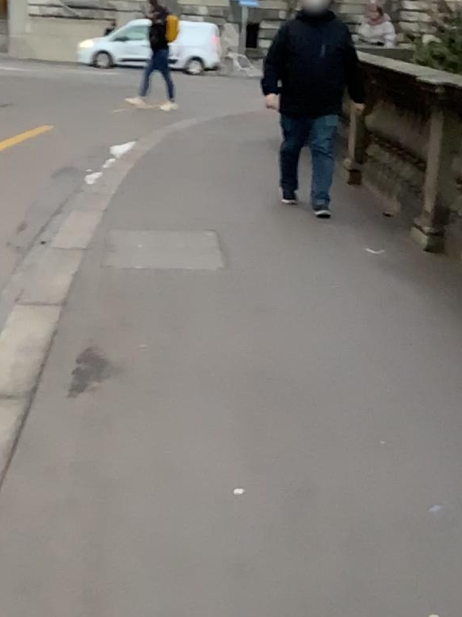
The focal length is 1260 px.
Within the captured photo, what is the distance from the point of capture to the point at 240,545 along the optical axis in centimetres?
346

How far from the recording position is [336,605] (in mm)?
3115

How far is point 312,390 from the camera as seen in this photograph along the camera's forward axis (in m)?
4.88

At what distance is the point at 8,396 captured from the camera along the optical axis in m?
4.80
